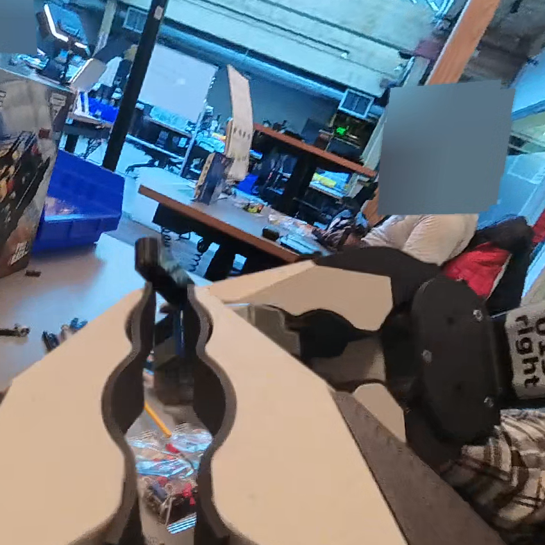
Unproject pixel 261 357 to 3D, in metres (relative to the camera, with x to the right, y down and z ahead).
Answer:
(-0.003, 0.018, 0.104)

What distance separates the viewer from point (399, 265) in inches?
9.60

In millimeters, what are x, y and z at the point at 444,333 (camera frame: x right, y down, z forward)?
(72, 30, 243)

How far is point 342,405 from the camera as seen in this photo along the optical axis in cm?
9.4

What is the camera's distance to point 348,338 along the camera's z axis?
22.2 centimetres

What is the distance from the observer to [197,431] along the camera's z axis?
381mm

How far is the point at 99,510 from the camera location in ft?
0.213

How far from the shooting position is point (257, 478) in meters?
0.075

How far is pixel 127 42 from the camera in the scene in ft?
13.098

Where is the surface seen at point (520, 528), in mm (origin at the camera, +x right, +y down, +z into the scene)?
(164, 178, 369)

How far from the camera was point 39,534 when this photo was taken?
0.197 feet

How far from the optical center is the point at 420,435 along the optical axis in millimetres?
223
